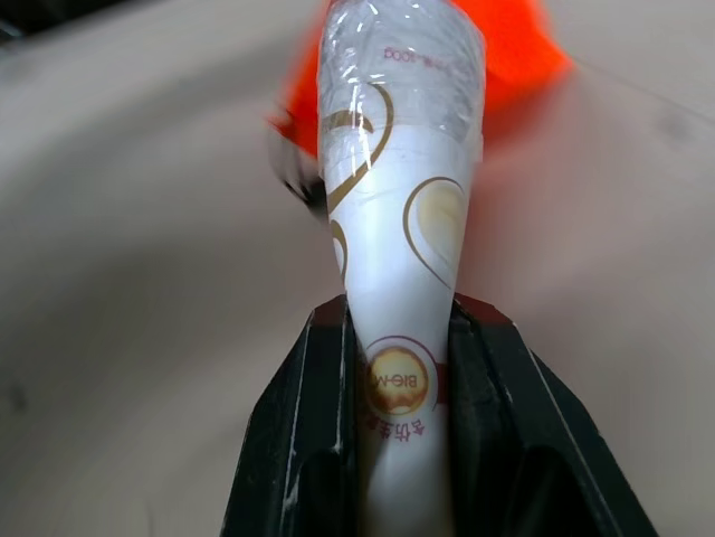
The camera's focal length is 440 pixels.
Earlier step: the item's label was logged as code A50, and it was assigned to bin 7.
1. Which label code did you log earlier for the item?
A50
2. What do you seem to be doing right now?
I seem to be picking up or moving a white tube-shaped package with my gripper.
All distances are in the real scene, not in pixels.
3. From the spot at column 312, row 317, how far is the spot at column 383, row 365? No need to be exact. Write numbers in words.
Two centimetres.
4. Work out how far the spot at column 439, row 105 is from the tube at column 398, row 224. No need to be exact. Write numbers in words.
Three centimetres.
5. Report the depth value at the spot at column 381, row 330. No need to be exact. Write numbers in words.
Seven centimetres.
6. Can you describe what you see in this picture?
My black gripper fingers are holding a white tube-shaped package with gold swirls and a clear end, above a pale surface with a blurry bright orange object behind it.
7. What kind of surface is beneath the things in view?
A plain, pale surface
